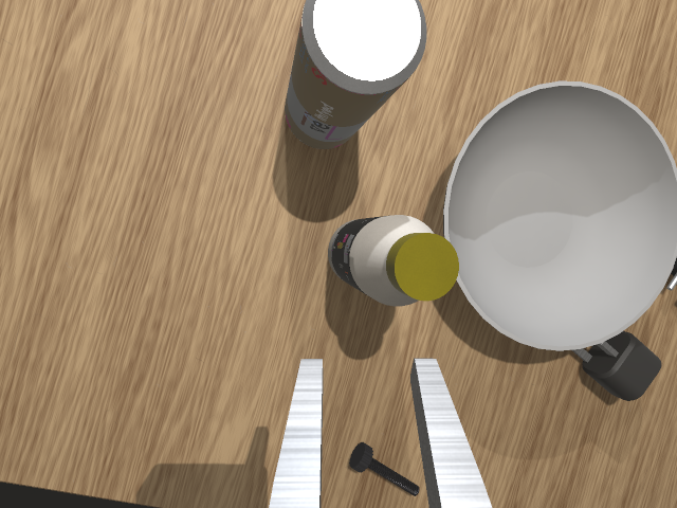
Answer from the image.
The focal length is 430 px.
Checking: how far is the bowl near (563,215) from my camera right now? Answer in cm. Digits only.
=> 34.1
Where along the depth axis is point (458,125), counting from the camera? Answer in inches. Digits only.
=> 12.8
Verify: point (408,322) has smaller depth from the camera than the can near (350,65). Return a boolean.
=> False
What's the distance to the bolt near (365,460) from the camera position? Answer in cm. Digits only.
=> 30.7
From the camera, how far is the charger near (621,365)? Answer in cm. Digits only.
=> 32.3
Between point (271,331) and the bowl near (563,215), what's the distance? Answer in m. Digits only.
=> 0.242
